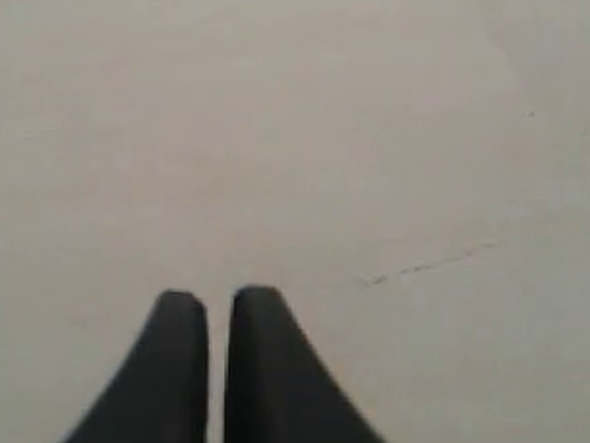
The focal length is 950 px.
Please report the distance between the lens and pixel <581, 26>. In this image, the depth of pixel <581, 26> is roughly 0.431 m.
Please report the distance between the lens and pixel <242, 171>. In this image, the depth of pixel <242, 171> is roughly 0.384 m.
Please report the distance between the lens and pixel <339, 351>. In this image, the depth of pixel <339, 351> is roughly 0.320 m.
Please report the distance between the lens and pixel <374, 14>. In this image, the depth of pixel <374, 14> is roughly 0.452 m.
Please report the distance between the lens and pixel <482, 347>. In this image, the depth of pixel <482, 347> is roughly 0.317 m.
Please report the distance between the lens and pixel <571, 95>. In this image, the depth of pixel <571, 95> is roughly 0.398 m.
